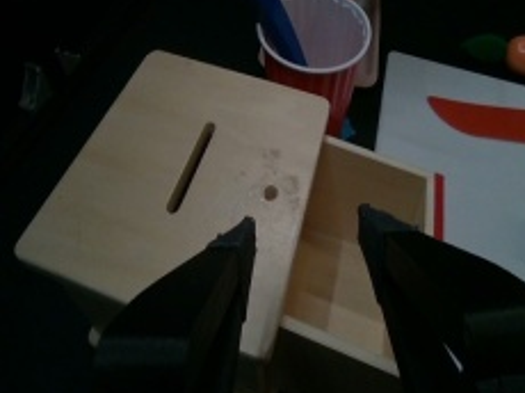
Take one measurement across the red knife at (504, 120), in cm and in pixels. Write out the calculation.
Physical size ≈ 3.1 cm
Edges: (503, 137), (506, 108)
Size in the image = √((506 − 503)² + (137 − 108)²) = 29 px
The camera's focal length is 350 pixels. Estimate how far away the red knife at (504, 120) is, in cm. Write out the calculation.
Depth = focal length × physical size / size in the image = 350 × 3.1 / 29 = 37.4 cm
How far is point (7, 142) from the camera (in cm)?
32.2
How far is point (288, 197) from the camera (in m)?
0.198
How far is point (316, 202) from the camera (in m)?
0.268
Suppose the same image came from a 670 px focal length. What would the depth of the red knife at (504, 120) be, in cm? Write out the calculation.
Depth = focal length × physical size / size in the image = 670 × 3.1 / 29 = 71.6 cm
